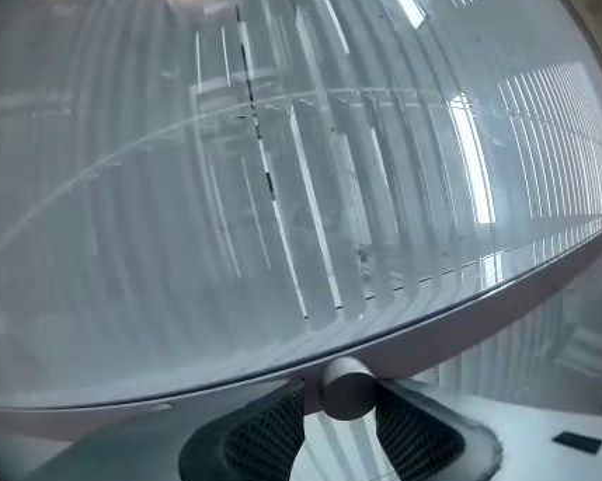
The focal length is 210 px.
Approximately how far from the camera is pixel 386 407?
6.7 centimetres

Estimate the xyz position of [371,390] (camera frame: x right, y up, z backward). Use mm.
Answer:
(31, -70, -80)

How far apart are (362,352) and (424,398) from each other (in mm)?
46

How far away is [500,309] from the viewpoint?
9.5 centimetres

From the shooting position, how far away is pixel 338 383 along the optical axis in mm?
82

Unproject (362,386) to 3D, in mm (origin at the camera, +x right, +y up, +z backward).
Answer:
(27, -68, -81)

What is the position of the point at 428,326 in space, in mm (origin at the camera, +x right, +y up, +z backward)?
(70, -46, -96)

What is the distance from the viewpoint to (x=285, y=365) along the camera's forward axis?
9.7 centimetres

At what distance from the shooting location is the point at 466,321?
9.5 cm

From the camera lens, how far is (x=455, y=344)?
9.3 centimetres

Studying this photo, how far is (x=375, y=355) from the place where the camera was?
0.094 metres

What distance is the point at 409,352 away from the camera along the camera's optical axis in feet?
0.306

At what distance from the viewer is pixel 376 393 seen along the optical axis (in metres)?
0.077
